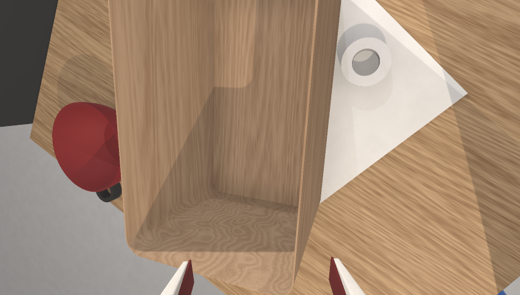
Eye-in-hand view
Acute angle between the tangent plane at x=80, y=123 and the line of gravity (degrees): 22°
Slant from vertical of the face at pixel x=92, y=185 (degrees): 7°
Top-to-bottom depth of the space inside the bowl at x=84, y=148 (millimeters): 74 mm
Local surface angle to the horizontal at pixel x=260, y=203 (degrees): 90°
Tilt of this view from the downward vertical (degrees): 23°
